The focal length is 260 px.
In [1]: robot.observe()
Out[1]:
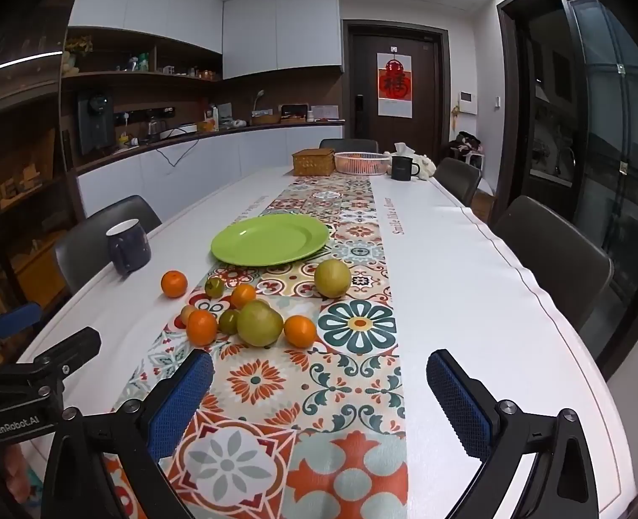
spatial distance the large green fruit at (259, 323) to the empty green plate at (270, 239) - 27.0 centimetres.
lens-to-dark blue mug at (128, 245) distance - 39.4 centimetres.
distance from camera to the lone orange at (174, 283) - 33.1 centimetres.
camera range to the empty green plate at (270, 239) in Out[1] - 49.5 centimetres.
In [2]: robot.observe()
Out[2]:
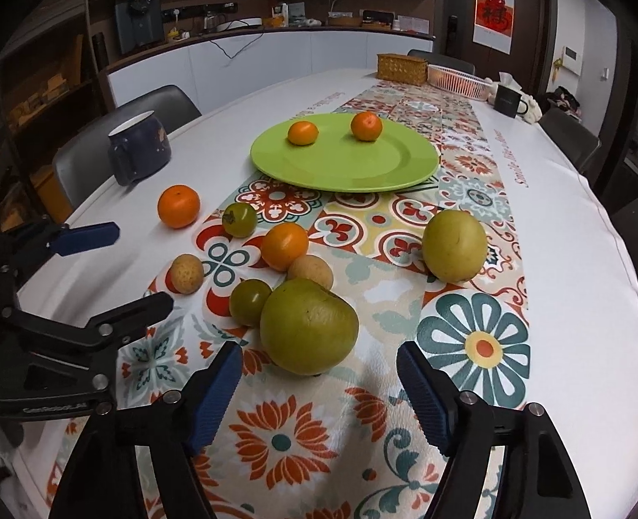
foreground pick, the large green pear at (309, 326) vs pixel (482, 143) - The large green pear at (309, 326).
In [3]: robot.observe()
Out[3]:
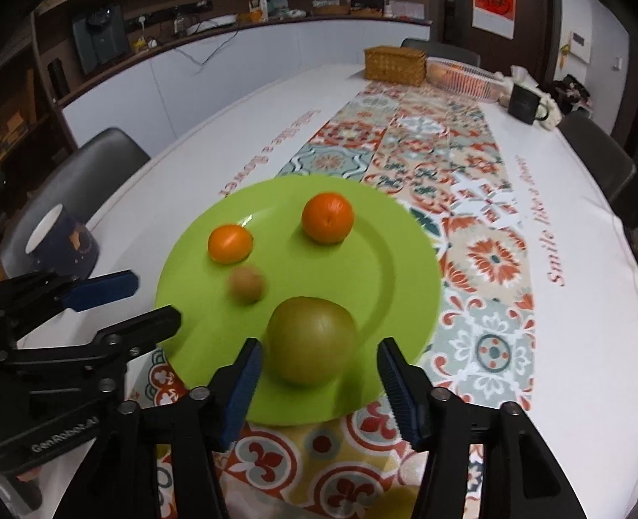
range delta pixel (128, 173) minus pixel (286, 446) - 25.6 centimetres.
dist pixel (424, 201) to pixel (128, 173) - 50.6 centimetres.
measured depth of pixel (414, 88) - 53.8 centimetres.
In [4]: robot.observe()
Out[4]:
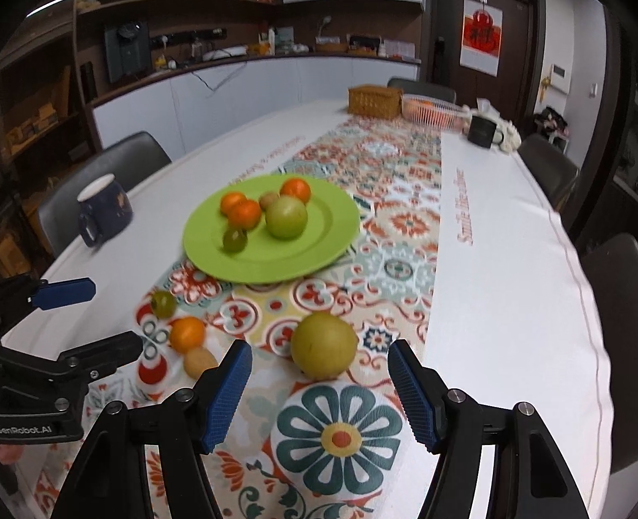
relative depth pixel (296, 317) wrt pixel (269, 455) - 8.7 centimetres.
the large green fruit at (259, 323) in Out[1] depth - 24.8 centimetres.
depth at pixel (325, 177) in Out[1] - 102.1 centimetres.
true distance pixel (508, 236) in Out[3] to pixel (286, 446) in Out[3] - 26.9 centimetres.
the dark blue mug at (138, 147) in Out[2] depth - 26.5 centimetres.
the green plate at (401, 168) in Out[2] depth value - 25.7 centimetres.
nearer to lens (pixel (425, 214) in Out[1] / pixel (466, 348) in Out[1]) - Pixel (466, 348) in Out[1].
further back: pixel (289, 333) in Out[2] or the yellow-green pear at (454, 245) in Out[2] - The yellow-green pear at (454, 245) in Out[2].
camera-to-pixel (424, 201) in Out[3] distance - 25.0 centimetres.
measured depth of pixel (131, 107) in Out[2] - 38.1 centimetres.
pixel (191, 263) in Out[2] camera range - 16.5 centimetres.
